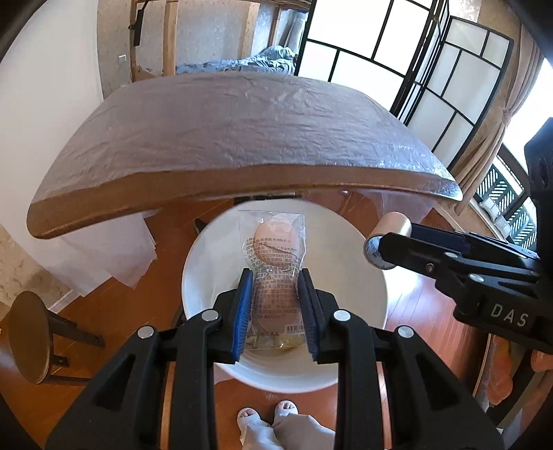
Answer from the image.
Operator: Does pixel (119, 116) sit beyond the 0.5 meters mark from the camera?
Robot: No
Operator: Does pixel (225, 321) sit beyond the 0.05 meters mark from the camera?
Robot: Yes
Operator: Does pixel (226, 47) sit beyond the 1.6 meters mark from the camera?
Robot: Yes
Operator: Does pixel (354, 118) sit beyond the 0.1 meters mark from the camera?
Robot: Yes
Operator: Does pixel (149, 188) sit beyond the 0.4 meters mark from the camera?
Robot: No
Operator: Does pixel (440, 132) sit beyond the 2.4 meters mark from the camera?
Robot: No
